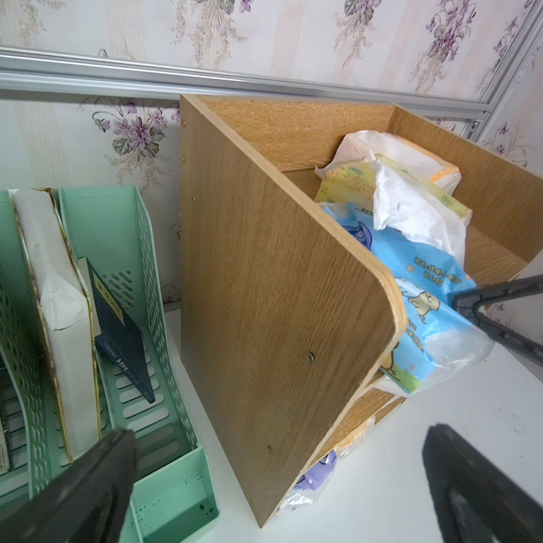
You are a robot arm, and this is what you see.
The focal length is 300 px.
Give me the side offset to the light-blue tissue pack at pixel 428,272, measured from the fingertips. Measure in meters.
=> About 0.100 meters right.
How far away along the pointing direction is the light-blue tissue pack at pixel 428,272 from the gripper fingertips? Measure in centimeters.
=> About 12.4 centimeters.
